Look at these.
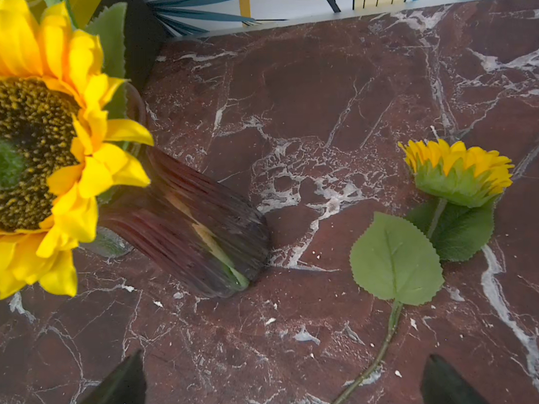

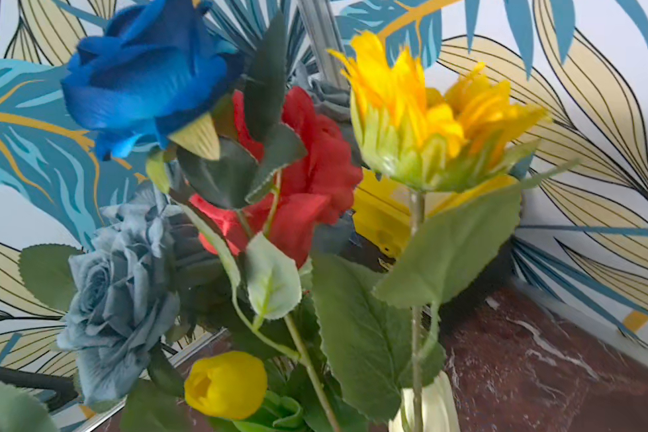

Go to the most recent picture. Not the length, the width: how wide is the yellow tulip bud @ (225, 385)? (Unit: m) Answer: 0.041 metres
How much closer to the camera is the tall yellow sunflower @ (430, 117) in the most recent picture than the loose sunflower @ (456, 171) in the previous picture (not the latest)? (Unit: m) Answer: 0.135 metres
